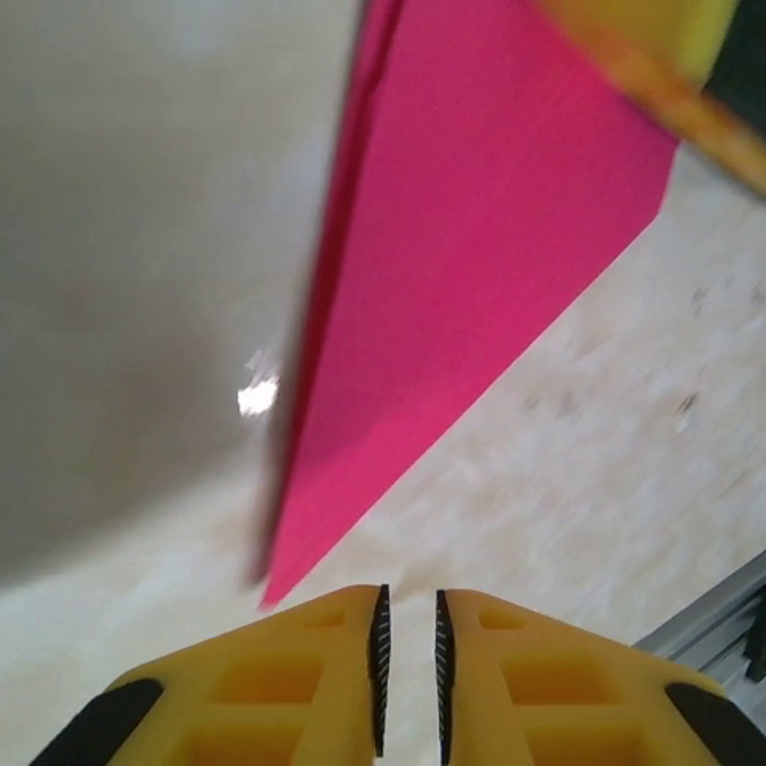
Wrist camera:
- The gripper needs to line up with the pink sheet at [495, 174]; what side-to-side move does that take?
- right: 1.5 cm
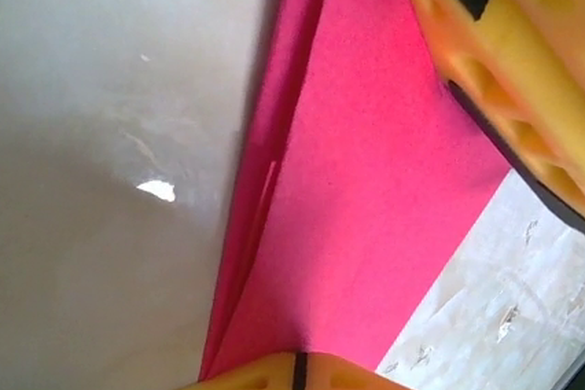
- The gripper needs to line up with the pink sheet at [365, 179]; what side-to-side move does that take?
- right: 1.1 cm
